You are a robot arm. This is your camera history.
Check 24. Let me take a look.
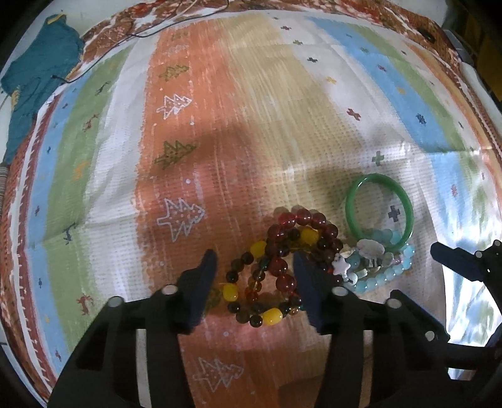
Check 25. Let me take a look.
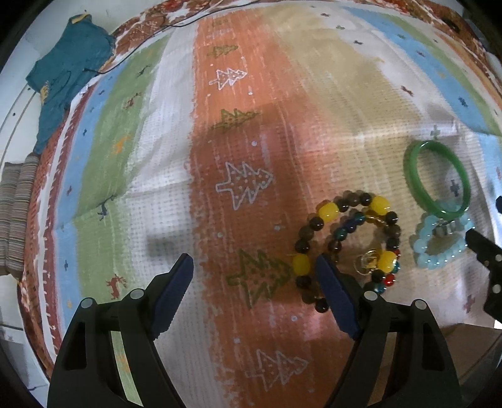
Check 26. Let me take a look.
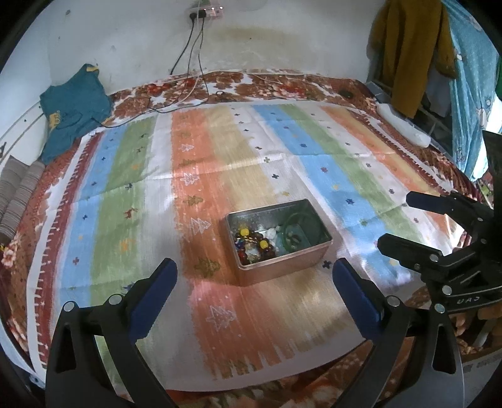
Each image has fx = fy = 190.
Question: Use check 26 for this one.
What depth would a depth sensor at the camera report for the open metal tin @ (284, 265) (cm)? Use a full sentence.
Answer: From the lens, the open metal tin @ (284, 265) is about 25.5 cm away.

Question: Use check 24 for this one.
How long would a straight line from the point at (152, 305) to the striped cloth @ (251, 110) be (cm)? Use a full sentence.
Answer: The point at (152, 305) and the striped cloth @ (251, 110) are 18.4 cm apart.

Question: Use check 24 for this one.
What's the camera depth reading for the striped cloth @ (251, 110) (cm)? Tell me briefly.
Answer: The scene depth at the striped cloth @ (251, 110) is 17.8 cm.

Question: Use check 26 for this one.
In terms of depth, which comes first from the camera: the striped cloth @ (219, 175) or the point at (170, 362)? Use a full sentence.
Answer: The nearer to the camera, of the striped cloth @ (219, 175) and the point at (170, 362), is the point at (170, 362).

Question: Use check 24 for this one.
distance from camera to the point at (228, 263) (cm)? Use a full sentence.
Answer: Seen from the camera, the point at (228, 263) lies at a depth of 14.3 cm.

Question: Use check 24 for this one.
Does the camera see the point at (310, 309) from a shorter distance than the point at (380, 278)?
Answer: Yes.

